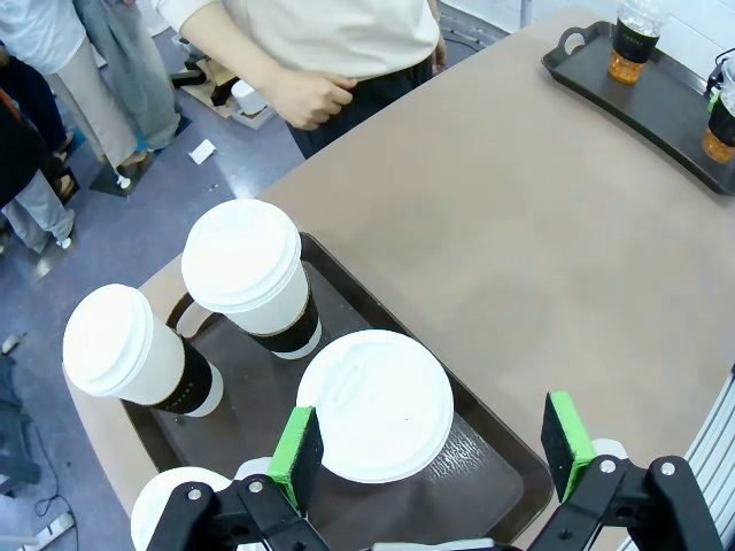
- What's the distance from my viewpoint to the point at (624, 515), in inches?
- Somewhere near 3.1 in.
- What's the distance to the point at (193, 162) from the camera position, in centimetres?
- The depth is 183.4 cm.
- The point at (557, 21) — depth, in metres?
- It's roughly 0.670 m from the lens.
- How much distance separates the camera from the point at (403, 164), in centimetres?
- Approximately 52.7 cm.
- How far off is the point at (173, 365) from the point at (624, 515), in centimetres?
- It's about 32.4 cm.
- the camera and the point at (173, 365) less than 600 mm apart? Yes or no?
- yes
